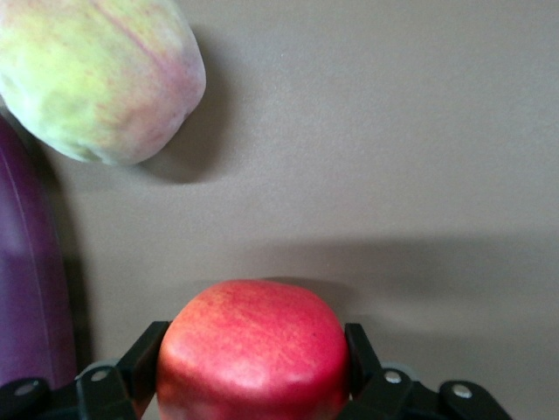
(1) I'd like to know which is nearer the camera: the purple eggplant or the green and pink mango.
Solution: green and pink mango
